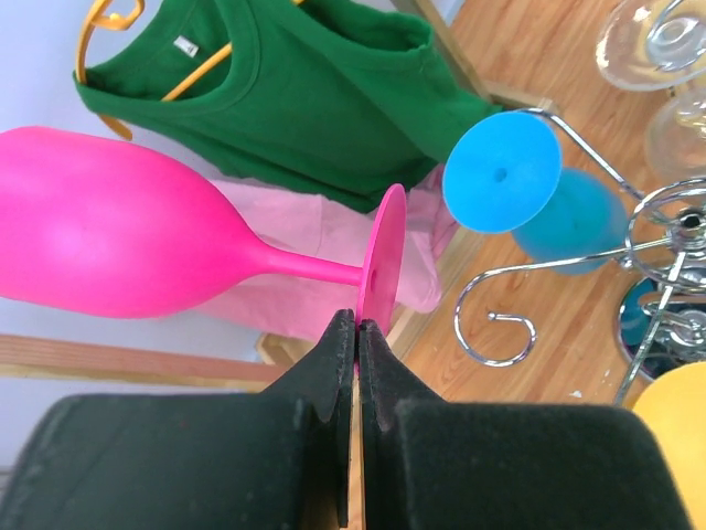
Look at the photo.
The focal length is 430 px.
camera-to-point column 482, row 103 distance:
54.0 cm
camera depth of point column 334, row 218:
36.2 cm
point column 406, row 170 camera range:
64.4 cm
distance camera to point column 84, row 73:
39.9 cm
dist point column 111, row 309 to point column 84, row 73:
34.3 cm
point column 111, row 309 range from camera:
17.0 cm
point column 652, row 387 camera range:
18.7 cm
